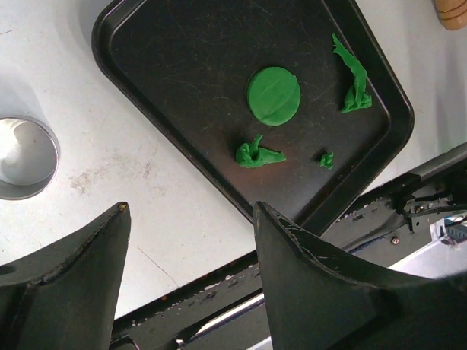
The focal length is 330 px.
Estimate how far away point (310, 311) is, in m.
0.08
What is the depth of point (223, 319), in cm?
41.6
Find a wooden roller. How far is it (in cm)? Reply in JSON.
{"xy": [450, 11], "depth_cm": 38.4}
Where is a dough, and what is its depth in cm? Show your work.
Location: (273, 87)
Endpoints: (254, 115), (294, 76)
Span in the image = √((294 − 254)² + (115 − 76)²) = 56 px
Real span ≈ 6.2 cm
Depth = focal length × real span ÷ span in the image = 330 × 6.2 ÷ 56 = 36.5 cm
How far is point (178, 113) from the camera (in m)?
0.34
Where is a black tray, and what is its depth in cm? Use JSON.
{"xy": [188, 37], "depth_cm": 32.0}
